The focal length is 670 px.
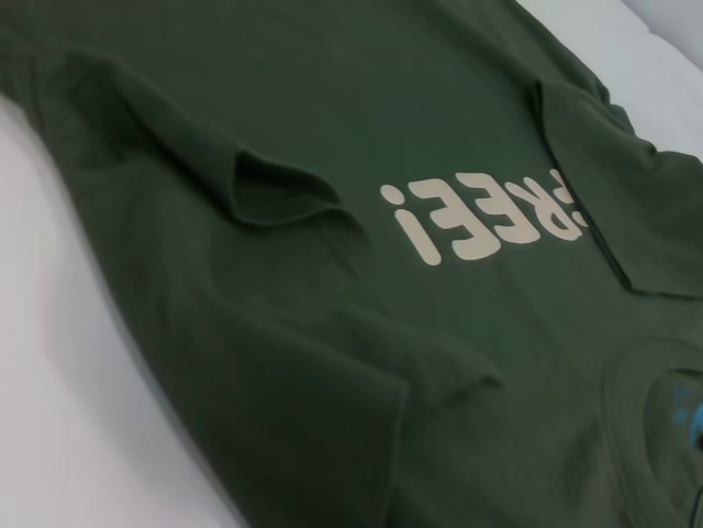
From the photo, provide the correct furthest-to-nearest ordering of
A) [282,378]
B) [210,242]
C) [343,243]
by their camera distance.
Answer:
[343,243], [210,242], [282,378]

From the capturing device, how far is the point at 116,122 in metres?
0.25

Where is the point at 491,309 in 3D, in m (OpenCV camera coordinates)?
(0.067, 0.019, 0.305)

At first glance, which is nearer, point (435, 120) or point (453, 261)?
point (453, 261)

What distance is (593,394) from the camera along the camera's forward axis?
29.7cm

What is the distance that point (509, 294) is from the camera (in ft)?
1.05

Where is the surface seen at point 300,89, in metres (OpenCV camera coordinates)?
(-0.023, -0.094, 0.355)

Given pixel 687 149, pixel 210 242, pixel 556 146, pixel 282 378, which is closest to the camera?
pixel 282 378

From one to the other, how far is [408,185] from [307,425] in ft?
0.58

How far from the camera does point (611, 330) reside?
33.9cm

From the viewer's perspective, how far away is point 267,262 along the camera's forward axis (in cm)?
25.0

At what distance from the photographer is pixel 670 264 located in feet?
1.36

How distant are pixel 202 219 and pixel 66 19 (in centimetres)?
14.0

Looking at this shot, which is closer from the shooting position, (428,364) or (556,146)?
(428,364)

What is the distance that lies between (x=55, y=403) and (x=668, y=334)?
0.31 metres

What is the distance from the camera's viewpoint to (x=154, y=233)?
21.8cm

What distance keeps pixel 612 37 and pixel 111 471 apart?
0.71 metres

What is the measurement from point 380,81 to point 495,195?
3.86 inches

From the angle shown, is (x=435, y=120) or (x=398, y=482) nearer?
(x=398, y=482)

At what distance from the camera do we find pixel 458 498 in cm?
22.4

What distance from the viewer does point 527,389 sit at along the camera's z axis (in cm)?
27.9

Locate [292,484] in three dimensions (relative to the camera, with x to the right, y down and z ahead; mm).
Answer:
(-15, 63, 195)

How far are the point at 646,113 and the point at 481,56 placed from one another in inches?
8.05
